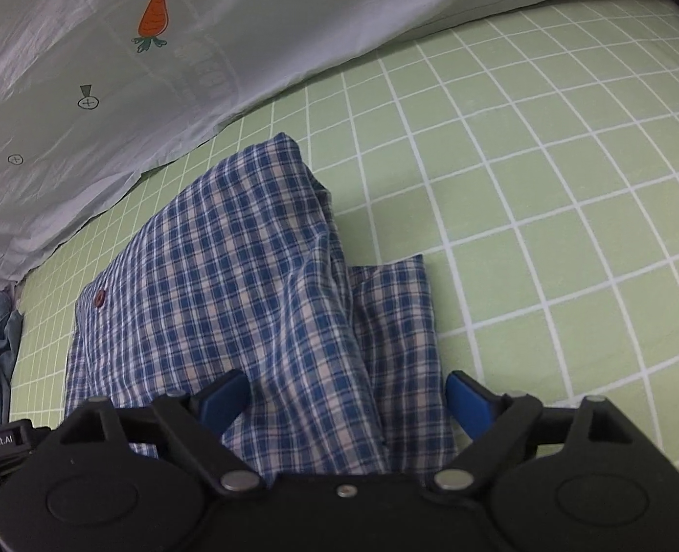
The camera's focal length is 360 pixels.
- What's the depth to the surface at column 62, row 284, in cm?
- about 41.4cm
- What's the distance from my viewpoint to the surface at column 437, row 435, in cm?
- about 12.3cm
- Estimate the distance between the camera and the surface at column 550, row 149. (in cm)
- about 17.8cm
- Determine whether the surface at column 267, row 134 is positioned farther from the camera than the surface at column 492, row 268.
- yes
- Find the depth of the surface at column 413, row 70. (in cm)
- about 26.0cm
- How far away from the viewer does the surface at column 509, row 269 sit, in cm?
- about 16.3cm
